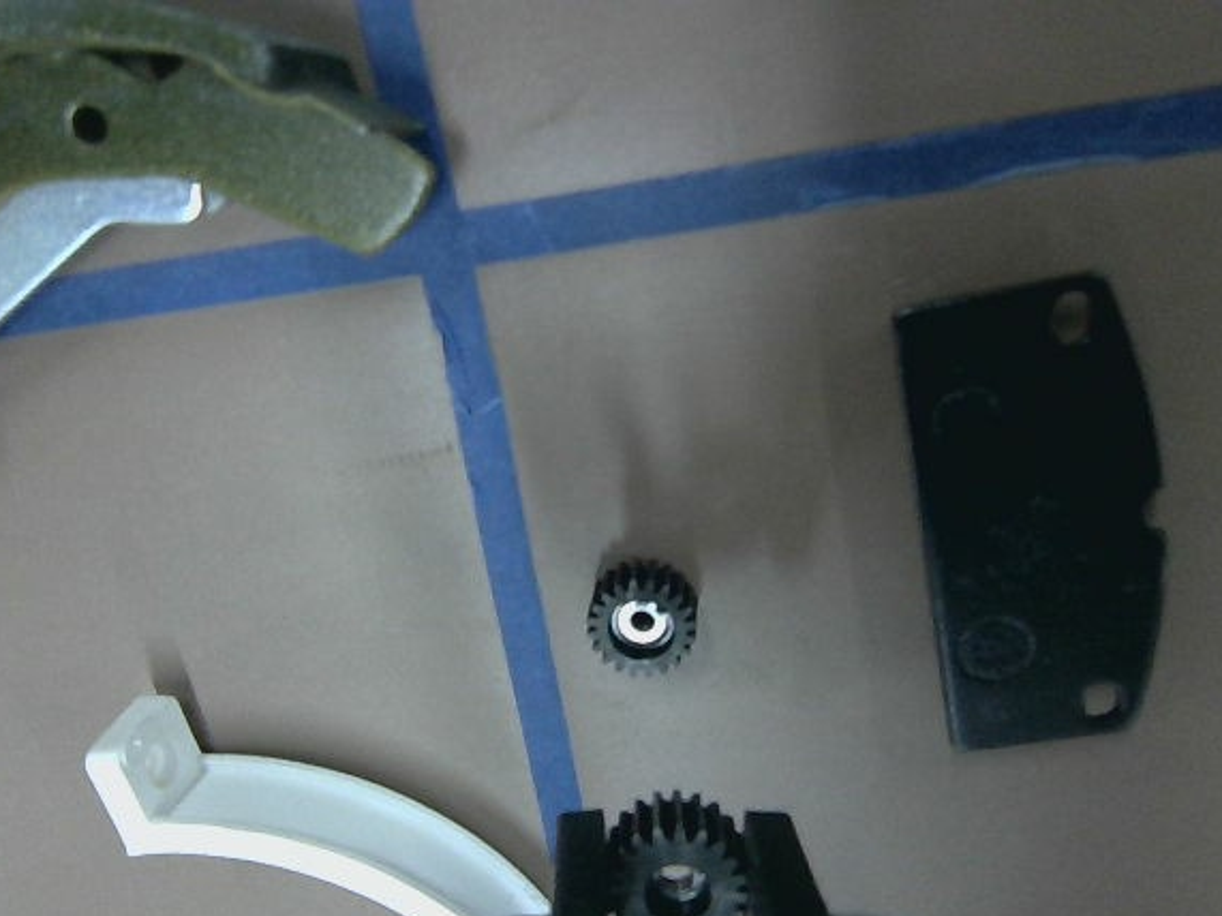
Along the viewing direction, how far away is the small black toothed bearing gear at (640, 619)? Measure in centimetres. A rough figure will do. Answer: Around 20 centimetres
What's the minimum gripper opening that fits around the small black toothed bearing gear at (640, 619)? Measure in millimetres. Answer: Around 21 millimetres
